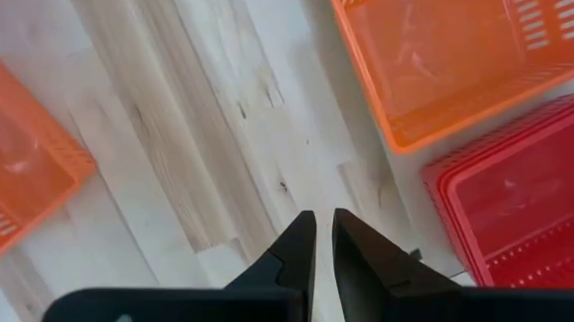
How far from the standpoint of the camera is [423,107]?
0.904 feet

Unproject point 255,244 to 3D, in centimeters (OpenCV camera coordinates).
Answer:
(-3.0, 8.1, 30.9)

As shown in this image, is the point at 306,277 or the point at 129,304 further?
the point at 306,277

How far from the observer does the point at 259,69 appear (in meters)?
0.285

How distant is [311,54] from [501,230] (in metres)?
0.218

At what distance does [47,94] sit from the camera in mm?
281

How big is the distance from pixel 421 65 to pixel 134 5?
246mm

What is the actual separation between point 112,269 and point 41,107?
0.518 feet

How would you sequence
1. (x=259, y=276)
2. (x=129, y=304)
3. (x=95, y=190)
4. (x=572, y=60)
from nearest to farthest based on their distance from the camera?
(x=129, y=304) → (x=259, y=276) → (x=572, y=60) → (x=95, y=190)

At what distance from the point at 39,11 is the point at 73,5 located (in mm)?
28

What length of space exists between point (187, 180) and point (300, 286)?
10.04 inches

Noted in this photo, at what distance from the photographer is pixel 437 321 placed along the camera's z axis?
0.045 meters

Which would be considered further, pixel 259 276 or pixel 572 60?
pixel 572 60

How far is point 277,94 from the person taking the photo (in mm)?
289

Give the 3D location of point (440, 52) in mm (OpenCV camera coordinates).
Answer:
(130, -92, 272)

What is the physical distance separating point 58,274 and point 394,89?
0.353m

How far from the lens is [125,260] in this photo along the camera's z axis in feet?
1.004

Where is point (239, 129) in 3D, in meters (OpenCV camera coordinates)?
(-0.042, -0.028, 0.292)

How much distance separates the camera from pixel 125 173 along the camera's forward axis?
0.294m

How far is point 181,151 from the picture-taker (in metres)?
0.293

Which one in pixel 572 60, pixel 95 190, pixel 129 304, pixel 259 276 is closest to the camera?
pixel 129 304

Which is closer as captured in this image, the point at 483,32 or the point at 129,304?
the point at 129,304

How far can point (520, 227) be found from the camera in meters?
0.259
